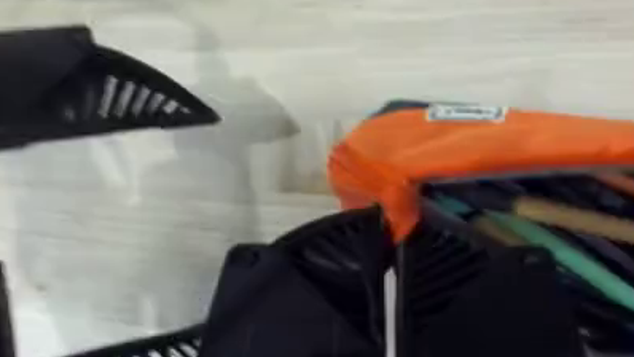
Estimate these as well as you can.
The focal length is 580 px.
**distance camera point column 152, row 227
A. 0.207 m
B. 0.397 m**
B. 0.397 m

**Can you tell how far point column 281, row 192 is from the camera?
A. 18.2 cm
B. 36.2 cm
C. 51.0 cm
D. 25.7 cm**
B. 36.2 cm

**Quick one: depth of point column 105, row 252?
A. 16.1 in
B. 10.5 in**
A. 16.1 in

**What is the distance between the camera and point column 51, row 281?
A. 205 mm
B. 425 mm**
B. 425 mm

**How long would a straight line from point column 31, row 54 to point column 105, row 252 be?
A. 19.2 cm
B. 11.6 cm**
A. 19.2 cm

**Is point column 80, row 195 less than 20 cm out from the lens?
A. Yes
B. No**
B. No

